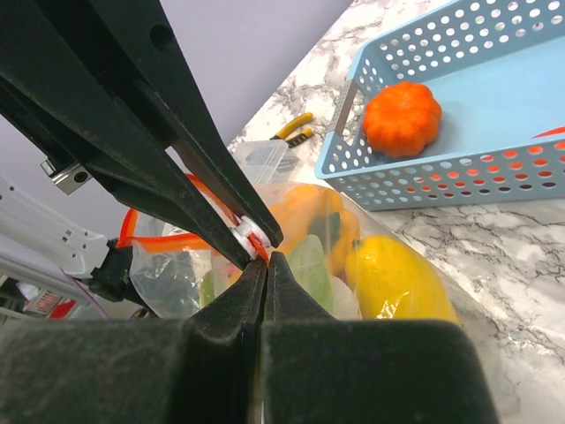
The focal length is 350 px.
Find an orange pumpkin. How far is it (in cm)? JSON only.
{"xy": [403, 115], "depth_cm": 36.0}
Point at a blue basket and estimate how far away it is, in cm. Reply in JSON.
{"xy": [489, 56], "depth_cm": 38.5}
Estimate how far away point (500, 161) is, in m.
0.251
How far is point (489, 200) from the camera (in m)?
0.303
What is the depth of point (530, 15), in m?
0.339
